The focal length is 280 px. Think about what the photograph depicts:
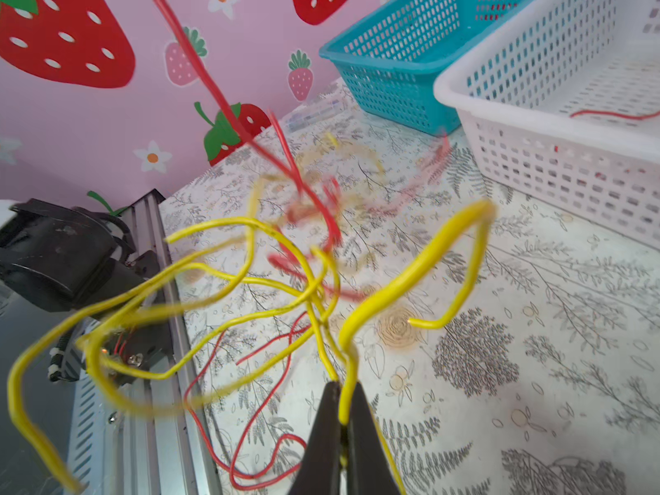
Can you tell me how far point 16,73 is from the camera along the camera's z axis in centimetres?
43.7

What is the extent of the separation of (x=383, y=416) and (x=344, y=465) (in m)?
0.144

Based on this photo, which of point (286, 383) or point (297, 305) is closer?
point (286, 383)

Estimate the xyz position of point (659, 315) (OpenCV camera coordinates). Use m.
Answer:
(0.222, 0.043, 0.175)

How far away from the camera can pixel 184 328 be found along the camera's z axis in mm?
339

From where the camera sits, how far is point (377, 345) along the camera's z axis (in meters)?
0.238

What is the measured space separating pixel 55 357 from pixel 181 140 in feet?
1.324

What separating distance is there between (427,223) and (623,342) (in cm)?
16.9

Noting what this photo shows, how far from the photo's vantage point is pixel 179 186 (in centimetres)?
63.0

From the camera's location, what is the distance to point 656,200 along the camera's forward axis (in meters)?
0.163

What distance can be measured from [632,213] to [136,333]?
479 millimetres

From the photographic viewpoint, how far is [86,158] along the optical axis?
52.8 cm

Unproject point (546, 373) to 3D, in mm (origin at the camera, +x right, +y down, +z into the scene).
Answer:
(147, 80, 182)

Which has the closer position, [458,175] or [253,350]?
[253,350]

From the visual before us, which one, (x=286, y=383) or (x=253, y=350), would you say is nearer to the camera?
(x=286, y=383)

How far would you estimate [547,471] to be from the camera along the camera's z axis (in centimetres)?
15.7

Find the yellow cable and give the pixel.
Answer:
[408,274]

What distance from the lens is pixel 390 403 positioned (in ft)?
0.684
